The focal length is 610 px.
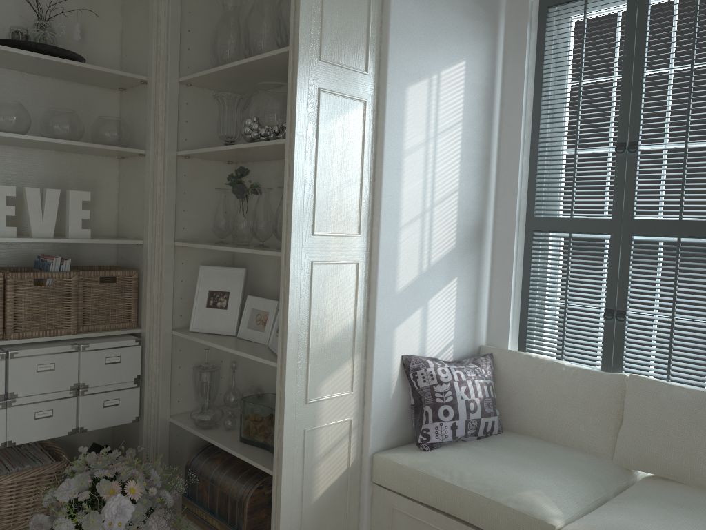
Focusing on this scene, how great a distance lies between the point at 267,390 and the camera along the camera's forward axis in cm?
285

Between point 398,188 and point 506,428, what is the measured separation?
1.16m

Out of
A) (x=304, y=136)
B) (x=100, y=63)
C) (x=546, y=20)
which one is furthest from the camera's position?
(x=100, y=63)

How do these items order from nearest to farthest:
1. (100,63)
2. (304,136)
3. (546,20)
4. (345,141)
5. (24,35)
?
(304,136) → (345,141) → (24,35) → (546,20) → (100,63)

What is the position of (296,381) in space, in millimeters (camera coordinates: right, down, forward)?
(-199, 411, 2163)

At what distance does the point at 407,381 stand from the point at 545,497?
725 millimetres

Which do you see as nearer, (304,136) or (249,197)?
(304,136)

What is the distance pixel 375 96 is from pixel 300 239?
25.4 inches

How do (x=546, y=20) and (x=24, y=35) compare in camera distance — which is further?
(x=546, y=20)

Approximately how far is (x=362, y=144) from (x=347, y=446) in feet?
3.80

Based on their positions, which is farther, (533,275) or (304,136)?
(533,275)

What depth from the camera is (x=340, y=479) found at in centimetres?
236

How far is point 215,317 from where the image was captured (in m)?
2.77

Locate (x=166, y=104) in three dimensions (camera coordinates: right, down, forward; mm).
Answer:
(-831, -714, 2724)

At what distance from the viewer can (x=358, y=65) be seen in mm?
2263

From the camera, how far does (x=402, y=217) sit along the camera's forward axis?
244cm

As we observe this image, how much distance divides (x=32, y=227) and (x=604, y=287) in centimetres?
238

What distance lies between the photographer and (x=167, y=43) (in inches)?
107

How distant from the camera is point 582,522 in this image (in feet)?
6.21

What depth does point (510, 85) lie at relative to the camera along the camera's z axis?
2.84 metres

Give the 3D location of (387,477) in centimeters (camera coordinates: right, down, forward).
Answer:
(13, 82, 235)

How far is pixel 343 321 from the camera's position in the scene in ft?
7.57

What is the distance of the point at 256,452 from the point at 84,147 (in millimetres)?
1476
